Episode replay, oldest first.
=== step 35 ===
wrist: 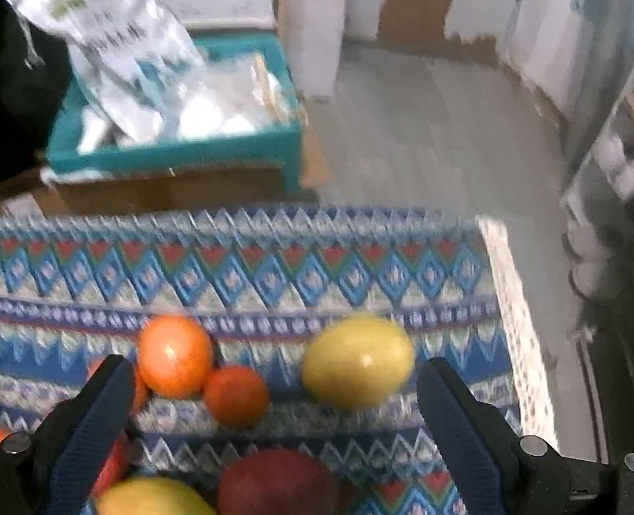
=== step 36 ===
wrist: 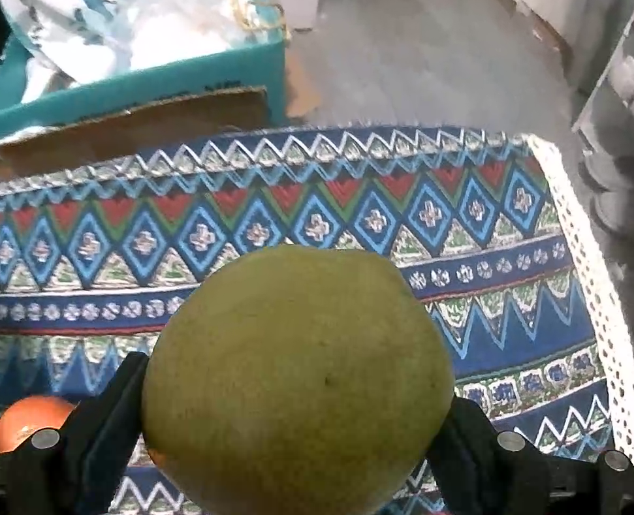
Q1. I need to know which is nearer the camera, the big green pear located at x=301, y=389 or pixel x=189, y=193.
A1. big green pear located at x=301, y=389

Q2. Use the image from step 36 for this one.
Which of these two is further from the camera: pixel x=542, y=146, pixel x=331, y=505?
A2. pixel x=542, y=146

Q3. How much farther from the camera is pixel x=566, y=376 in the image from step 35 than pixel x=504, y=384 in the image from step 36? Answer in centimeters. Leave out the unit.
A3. 51.7

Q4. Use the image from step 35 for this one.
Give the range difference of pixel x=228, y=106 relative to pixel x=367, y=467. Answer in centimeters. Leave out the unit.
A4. 24.4

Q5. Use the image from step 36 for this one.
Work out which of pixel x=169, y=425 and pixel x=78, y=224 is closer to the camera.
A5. pixel x=169, y=425

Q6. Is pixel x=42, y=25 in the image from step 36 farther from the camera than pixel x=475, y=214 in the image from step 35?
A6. No

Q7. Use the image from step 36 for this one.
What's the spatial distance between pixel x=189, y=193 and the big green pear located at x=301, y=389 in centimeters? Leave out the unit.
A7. 20.0

